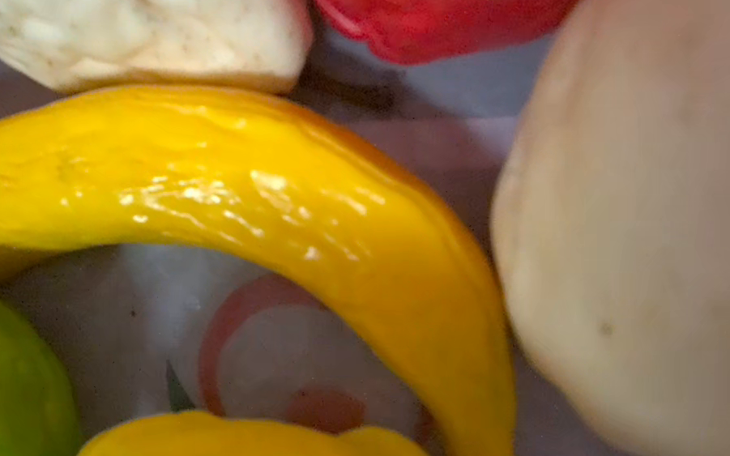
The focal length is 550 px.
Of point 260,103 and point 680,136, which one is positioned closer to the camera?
point 680,136

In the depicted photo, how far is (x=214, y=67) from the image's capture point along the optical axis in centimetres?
9.7

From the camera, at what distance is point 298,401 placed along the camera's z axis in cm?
11.3

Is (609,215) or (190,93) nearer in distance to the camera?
(609,215)

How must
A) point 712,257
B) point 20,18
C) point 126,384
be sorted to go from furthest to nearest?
1. point 126,384
2. point 20,18
3. point 712,257

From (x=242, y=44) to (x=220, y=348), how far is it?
59mm

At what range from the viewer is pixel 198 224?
0.306 ft

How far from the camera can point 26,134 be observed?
88mm

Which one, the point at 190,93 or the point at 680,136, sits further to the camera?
the point at 190,93

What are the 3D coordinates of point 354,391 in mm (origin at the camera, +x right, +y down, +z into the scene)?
(-3, 31, 112)

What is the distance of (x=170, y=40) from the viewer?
9.2 centimetres

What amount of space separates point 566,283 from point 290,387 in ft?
0.203

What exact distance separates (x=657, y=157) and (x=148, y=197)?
71mm

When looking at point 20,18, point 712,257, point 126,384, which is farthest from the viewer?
point 126,384

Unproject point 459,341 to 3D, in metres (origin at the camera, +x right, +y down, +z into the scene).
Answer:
(0.014, 0.017, 0.091)

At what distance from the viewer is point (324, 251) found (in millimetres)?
92

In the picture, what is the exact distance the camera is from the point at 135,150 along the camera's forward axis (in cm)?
8.9

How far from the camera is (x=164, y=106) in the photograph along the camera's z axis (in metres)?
0.088

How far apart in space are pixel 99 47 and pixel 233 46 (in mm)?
24

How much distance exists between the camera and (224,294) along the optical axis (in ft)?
0.380

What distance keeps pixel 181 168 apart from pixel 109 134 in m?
0.014

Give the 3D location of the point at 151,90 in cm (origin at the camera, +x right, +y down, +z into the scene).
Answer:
(-3.7, -2.2, 9.0)

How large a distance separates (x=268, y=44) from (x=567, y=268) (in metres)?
0.059
